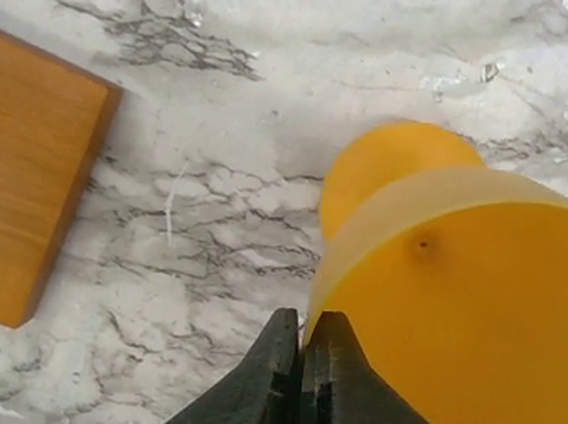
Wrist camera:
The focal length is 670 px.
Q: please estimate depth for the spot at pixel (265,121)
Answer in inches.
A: 11.9 inches
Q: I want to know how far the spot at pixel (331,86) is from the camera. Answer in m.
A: 0.297 meters
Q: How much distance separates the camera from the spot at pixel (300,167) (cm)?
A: 30.4 centimeters
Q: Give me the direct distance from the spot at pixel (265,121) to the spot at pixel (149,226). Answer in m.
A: 0.073 meters
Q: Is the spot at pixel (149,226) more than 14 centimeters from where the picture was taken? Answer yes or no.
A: yes
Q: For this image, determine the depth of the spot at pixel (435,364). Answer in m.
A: 0.179 meters
